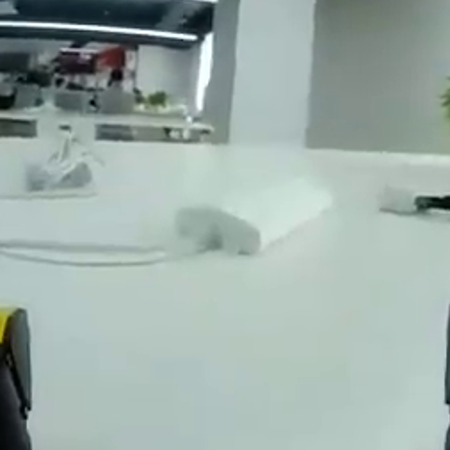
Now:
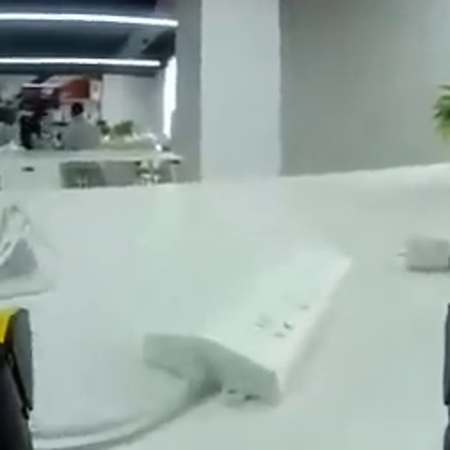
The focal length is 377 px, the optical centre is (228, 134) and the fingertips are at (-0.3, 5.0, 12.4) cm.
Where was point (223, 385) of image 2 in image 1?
[224, 243]
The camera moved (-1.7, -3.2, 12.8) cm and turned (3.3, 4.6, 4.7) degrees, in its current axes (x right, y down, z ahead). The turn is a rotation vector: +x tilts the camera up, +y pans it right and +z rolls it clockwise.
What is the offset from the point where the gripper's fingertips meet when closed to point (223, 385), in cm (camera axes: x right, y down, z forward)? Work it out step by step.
Same point in image 1: (224, 243)
Lens distortion: too large to triangulate
Depth ≈ 19.0 cm
Right of the camera ≈ -0.3 cm
Down from the camera ≈ 15.0 cm
From the fingertips = (right, down, depth) - fingertips = (-0.3, 15.0, 19.0) - (-0.3, 5.0, 12.4) = (0.0, 10.0, 6.6) cm
Between the fingers? no
